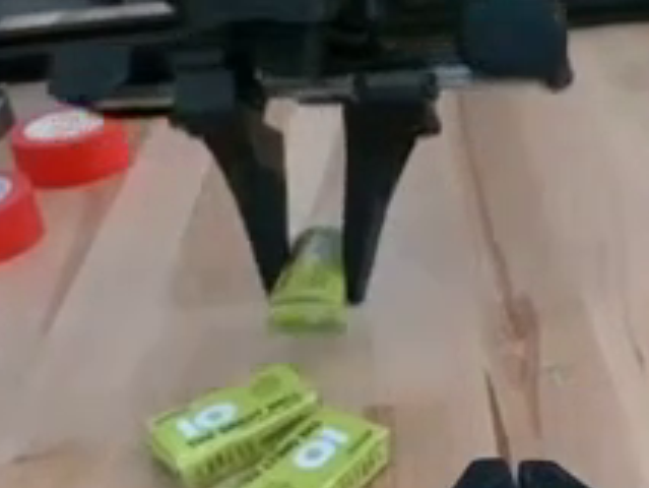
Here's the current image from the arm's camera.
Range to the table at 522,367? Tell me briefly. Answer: 348 mm.
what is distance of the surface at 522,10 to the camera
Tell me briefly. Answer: Close to 329 mm.
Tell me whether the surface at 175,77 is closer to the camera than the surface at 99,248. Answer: Yep
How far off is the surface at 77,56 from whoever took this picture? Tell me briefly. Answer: The depth is 377 mm.
